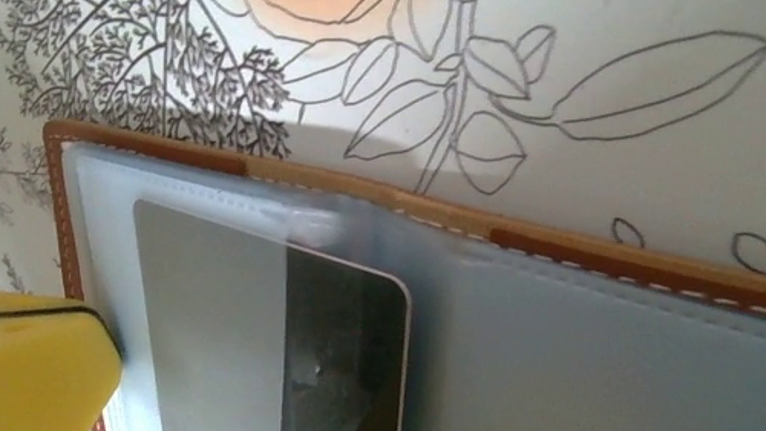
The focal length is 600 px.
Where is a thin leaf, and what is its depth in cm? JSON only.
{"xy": [409, 112], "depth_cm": 7.7}
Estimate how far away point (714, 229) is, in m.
0.062
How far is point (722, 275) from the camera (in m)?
0.061
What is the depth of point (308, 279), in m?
0.085
